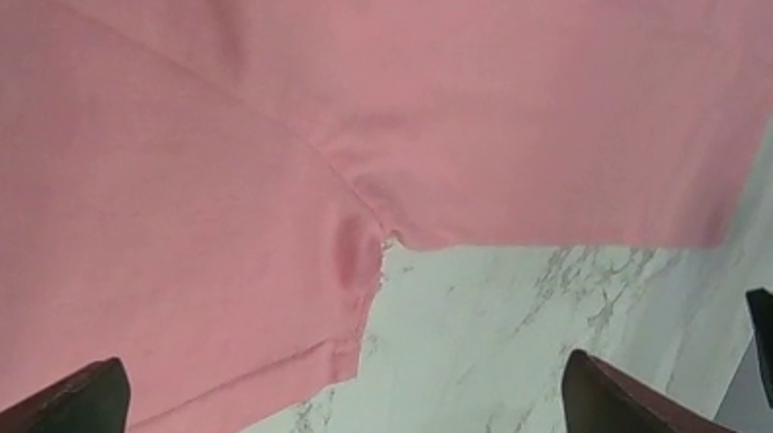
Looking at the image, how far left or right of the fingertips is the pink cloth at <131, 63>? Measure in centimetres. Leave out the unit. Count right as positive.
-5.7

